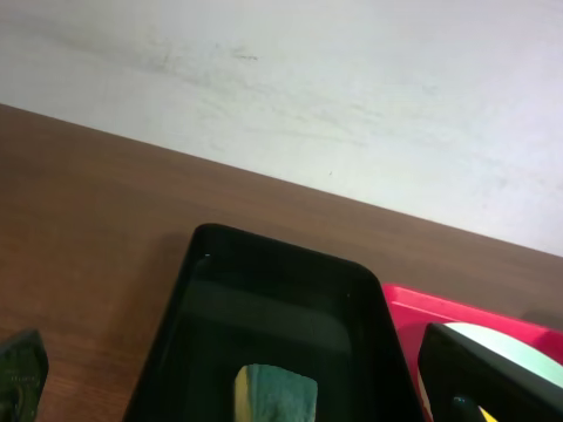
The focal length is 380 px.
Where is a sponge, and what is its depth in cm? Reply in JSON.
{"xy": [272, 393], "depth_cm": 24.7}
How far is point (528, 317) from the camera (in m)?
0.47
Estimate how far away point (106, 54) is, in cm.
54.9
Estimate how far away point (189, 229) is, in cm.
44.1
